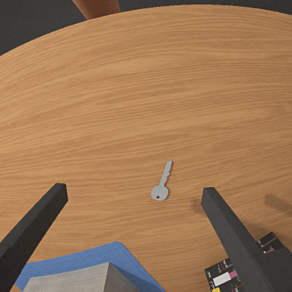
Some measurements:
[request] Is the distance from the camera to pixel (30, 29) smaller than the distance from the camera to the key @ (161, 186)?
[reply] No.
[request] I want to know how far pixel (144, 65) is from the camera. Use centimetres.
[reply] Approximately 18.4 centimetres.
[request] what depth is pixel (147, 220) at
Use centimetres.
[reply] Approximately 23.1 centimetres.
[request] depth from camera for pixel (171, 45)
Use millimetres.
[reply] Approximately 179 millimetres.
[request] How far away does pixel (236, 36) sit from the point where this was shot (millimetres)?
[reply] Approximately 175 millimetres.
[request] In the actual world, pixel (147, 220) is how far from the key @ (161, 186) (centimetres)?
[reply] Approximately 5.4 centimetres.
